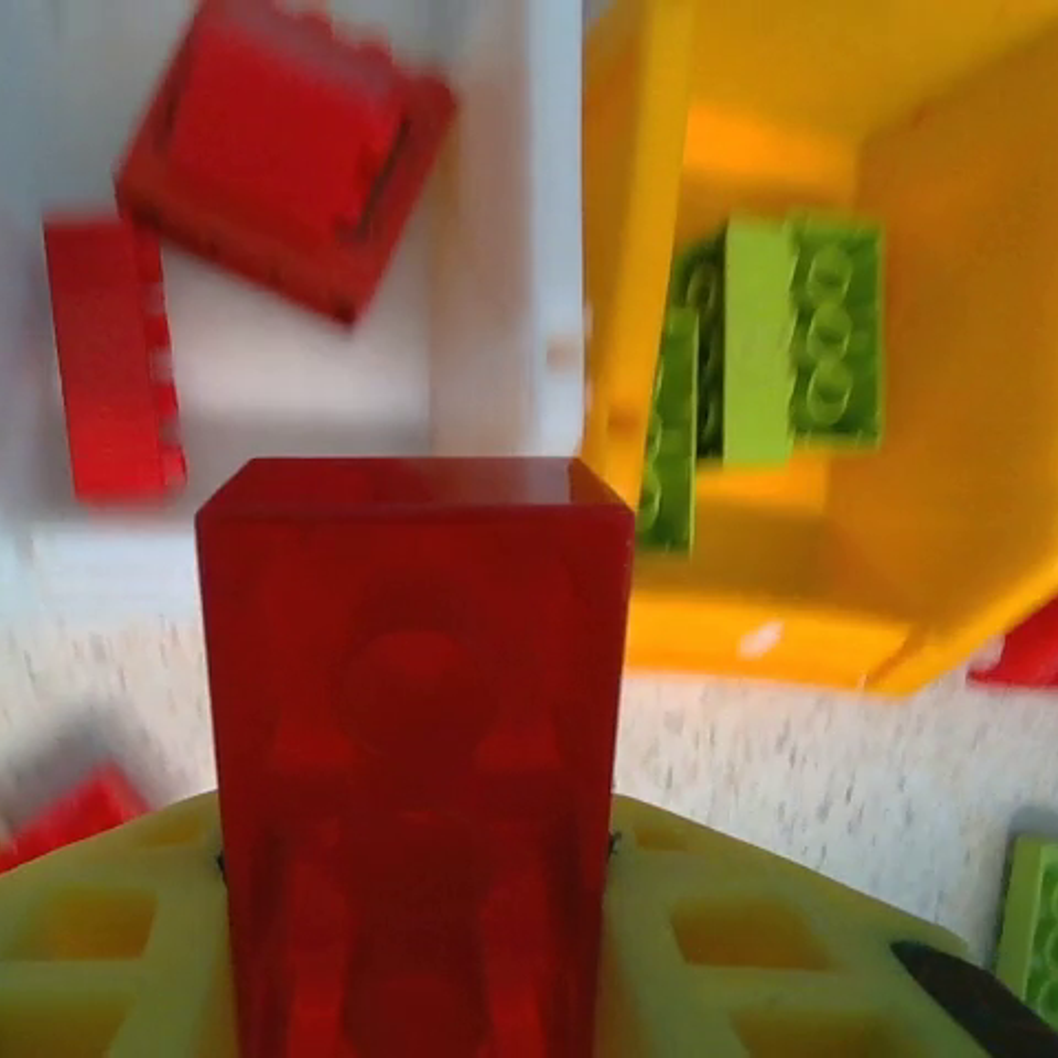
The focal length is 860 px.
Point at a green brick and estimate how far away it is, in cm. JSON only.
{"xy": [666, 490], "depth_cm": 22.7}
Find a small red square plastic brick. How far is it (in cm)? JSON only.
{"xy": [417, 616], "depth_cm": 5.5}
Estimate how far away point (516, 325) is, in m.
0.17
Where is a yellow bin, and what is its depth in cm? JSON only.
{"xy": [951, 120], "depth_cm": 22.9}
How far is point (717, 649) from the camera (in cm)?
21.5
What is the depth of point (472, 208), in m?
0.20
